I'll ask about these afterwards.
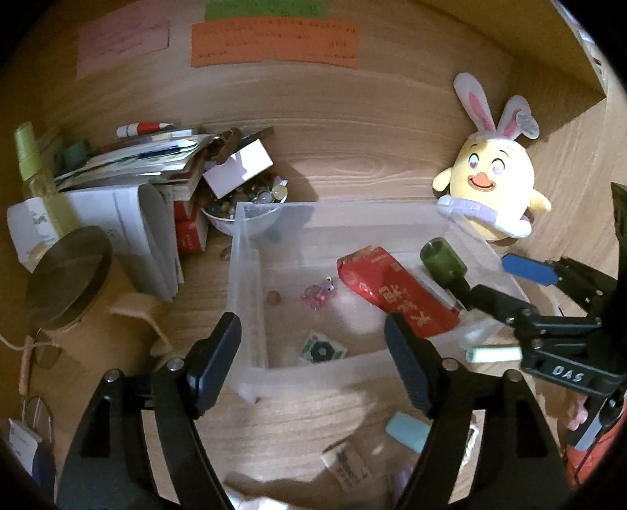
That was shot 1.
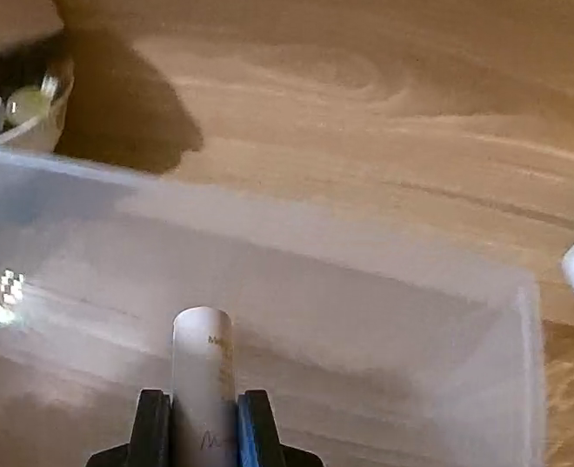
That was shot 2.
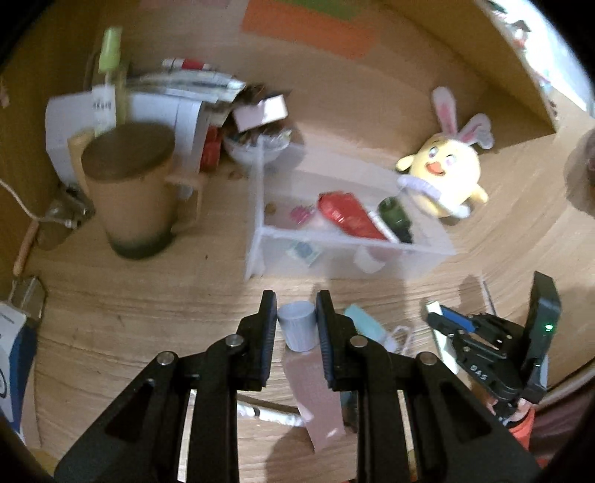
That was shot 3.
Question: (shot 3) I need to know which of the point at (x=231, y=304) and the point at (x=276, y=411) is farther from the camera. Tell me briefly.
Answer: The point at (x=231, y=304), by depth.

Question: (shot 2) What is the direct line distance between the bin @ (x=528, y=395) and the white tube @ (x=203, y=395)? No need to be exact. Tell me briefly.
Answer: Just about 8 centimeters.

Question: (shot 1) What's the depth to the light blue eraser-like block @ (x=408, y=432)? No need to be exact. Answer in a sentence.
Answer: The camera is 14 centimeters from the light blue eraser-like block @ (x=408, y=432).

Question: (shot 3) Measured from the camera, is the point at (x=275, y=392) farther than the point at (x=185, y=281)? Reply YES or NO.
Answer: NO

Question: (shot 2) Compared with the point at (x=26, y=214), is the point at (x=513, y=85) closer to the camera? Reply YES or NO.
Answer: NO

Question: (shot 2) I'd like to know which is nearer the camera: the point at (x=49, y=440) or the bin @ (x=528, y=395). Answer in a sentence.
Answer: The closer one is the bin @ (x=528, y=395).

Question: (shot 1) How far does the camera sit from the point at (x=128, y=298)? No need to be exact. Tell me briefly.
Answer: Somewhere near 12 centimeters.

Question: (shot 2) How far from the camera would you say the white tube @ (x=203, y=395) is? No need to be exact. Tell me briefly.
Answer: Roughly 12 centimeters.

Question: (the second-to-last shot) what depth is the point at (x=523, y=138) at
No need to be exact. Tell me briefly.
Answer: Close to 27 centimeters.

